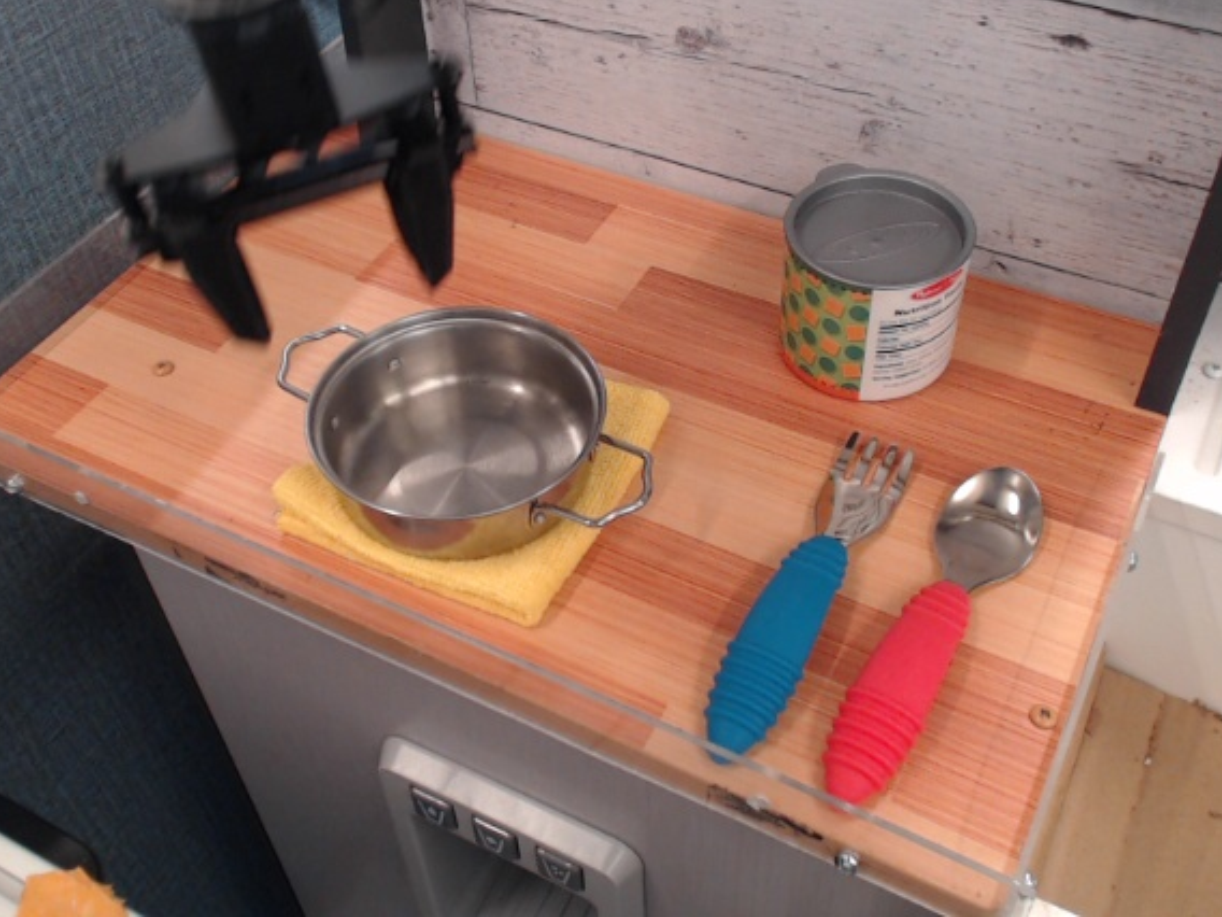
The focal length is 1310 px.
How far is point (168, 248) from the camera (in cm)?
36.5
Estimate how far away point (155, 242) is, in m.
0.362
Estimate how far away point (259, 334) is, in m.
0.387
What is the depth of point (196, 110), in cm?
36.5
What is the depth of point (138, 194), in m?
0.354
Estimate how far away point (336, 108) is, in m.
0.353
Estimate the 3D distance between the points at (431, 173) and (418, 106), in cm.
2.0
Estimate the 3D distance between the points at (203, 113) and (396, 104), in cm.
5.4
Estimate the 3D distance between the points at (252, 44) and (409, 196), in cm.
6.4
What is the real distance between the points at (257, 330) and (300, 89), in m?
0.078
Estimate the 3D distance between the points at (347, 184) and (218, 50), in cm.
5.8
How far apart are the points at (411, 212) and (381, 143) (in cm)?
2.1
